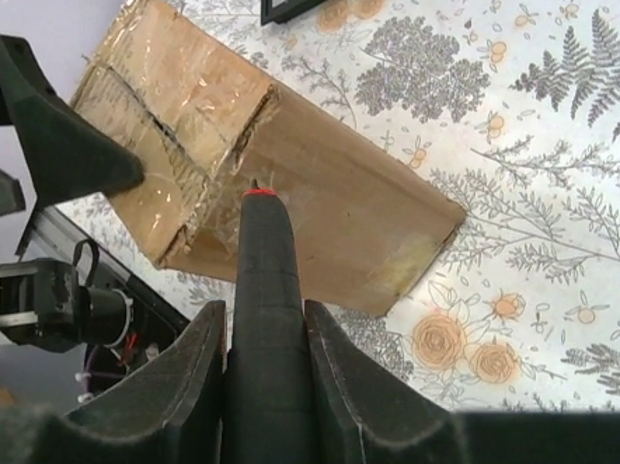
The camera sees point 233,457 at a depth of 98 mm.
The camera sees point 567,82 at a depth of 387 mm.
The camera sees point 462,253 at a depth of 403 mm.
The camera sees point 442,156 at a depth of 431 mm.
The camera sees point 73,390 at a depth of 656 mm.
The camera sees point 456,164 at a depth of 422 mm.
